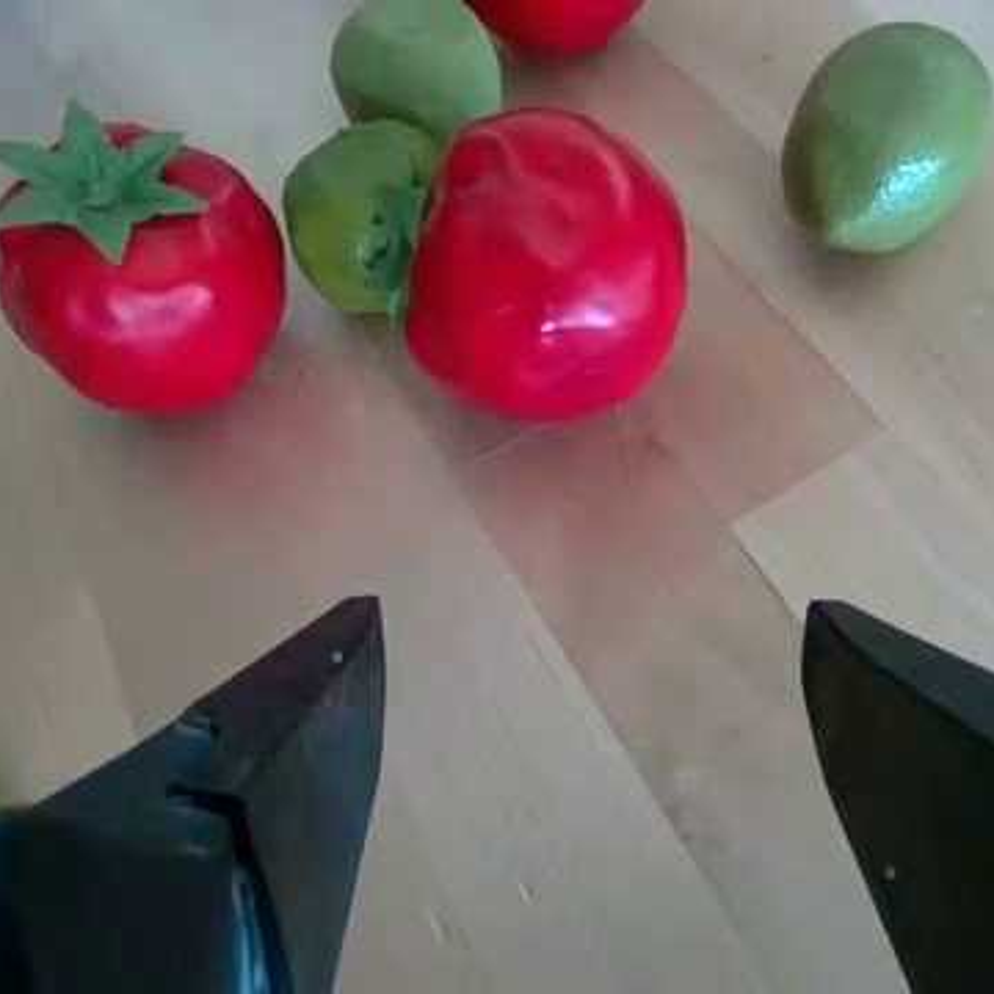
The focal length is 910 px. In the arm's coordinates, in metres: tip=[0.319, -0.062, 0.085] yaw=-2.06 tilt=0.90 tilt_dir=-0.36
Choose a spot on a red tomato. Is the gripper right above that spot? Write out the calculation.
Red tomato: pixel (548, 277)
Spot straight below the gripper: (640, 802)
Gap right in the image ≈ -0.010 m
Gap up in the image ≈ 0.093 m
Image right, in the arm's axes = (cos(yaw), sin(yaw)) = (cos(-2.06), sin(-2.06)) = (-0.470, -0.883)
Image up, in the arm's axes = (-sin(yaw), cos(yaw)) = (0.883, -0.470)
Move = gap right × image right + gap up × image up = -0.010 × (-0.470, -0.883) + 0.093 × (0.883, -0.470) = (0.087, -0.035) m
Target = tip + move = (0.319, -0.062) + (0.087, -0.035) = (0.406, -0.097) m
Distance to move = √(0.087² + (-0.035)²) = 0.094 m
Lined up (within 0.02 m)? 0.094 ≥ 0.02, so no
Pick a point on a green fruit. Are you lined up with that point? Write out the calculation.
Green fruit: pixel (890, 133)
Spot straight below the gripper: (640, 802)
Gap right in the image ≈ 0.070 m
Gap up in the image ≈ 0.143 m
Image right, in the arm's axes = (cos(yaw), sin(yaw)) = (cos(-2.06), sin(-2.06)) = (-0.470, -0.883)
Image up, in the arm's axes = (-sin(yaw), cos(yaw)) = (0.883, -0.470)
Move = gap right × image right + gap up × image up = 0.070 × (-0.470, -0.883) + 0.143 × (0.883, -0.470) = (0.093, -0.129) m
Target = tip + move = (0.319, -0.062) + (0.093, -0.129) = (0.412, -0.191) m
Distance to move = √(0.093² + (-0.129)²) = 0.159 m
Lined up (within 0.02 m)? 0.159 ≥ 0.02, so no
